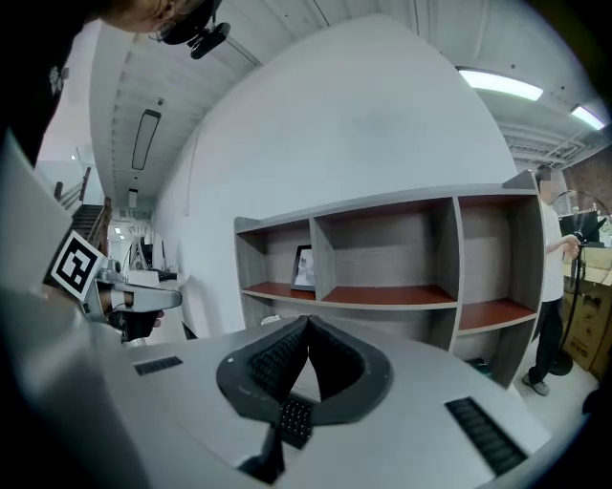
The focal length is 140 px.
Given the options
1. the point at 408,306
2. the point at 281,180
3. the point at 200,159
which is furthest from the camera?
the point at 200,159

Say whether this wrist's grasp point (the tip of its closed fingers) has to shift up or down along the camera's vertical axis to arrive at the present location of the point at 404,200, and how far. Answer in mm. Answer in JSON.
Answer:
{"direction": "up", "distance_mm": 141}

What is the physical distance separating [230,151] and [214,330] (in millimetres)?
1264

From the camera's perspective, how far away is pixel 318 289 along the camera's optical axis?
337mm

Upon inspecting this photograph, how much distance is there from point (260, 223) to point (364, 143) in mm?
486

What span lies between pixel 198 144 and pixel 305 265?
165.8 cm

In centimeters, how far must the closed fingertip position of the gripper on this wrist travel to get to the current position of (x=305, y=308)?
43.3

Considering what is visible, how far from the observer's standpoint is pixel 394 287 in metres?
0.360

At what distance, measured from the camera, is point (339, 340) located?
7.2 centimetres

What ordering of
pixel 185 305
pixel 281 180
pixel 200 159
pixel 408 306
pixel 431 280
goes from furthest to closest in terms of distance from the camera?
pixel 185 305
pixel 200 159
pixel 281 180
pixel 431 280
pixel 408 306

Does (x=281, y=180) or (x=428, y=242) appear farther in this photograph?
(x=281, y=180)

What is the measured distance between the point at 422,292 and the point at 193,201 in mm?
1513

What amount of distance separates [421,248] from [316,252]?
285 millimetres

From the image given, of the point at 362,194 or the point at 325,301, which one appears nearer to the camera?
the point at 325,301

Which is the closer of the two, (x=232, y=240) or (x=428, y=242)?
(x=428, y=242)

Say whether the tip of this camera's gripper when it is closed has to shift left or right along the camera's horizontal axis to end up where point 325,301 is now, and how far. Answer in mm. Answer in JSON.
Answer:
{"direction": "right", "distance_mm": 50}

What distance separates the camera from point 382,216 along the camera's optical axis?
37.0cm

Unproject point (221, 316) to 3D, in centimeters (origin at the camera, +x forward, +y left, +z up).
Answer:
(80.7, 56.7, -47.8)

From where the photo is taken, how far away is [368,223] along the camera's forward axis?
1.295 feet

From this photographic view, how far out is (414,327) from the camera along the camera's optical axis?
327mm

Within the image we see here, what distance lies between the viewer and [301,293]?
0.403 m

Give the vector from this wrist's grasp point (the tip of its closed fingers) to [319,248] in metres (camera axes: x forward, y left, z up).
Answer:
(0.247, -0.037, 0.041)

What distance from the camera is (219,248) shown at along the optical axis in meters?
0.773

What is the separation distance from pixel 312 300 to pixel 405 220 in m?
0.329

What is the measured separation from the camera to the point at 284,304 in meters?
0.548

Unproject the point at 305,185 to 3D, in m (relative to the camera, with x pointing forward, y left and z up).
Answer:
(0.491, 0.008, 0.208)

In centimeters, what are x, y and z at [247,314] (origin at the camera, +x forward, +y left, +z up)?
(48.9, 22.8, -26.7)
